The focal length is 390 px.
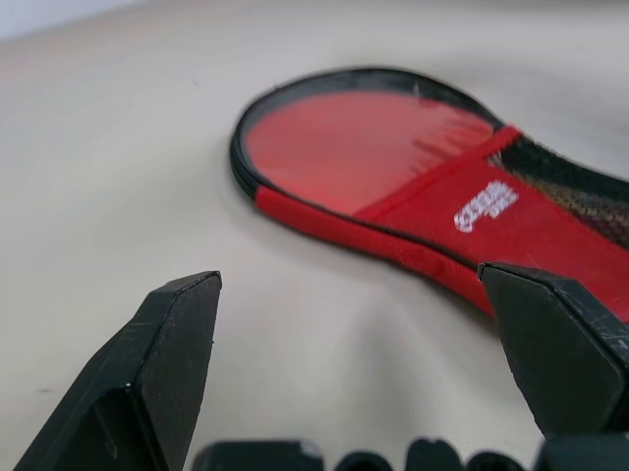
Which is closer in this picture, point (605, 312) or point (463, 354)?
point (605, 312)

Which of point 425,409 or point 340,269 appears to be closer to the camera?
point 425,409

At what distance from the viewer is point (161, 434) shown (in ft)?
0.207

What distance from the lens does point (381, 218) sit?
177mm

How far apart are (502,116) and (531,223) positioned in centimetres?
12.9

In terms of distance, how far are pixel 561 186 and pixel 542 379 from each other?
0.511 feet

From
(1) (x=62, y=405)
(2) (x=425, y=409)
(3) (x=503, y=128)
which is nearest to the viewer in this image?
(1) (x=62, y=405)

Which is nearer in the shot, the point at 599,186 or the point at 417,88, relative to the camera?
the point at 599,186

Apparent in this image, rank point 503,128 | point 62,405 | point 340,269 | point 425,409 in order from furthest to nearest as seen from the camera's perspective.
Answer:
point 503,128 → point 340,269 → point 425,409 → point 62,405

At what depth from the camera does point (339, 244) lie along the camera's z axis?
0.588 ft

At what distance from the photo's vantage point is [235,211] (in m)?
0.195

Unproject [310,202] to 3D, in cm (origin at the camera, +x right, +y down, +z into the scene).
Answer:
(-0.3, -1.7, 18.2)

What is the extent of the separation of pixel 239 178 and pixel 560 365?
17.4 centimetres

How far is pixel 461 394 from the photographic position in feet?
0.413

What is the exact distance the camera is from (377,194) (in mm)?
193

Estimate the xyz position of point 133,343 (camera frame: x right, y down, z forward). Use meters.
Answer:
(-0.030, 0.018, 0.064)

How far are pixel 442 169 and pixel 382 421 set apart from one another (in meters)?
0.135

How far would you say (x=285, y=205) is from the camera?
0.184m

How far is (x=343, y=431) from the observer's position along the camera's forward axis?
0.389ft

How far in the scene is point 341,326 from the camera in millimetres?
146

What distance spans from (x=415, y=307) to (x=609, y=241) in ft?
0.308

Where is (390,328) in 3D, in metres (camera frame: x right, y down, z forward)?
(0.028, 0.034, 0.145)
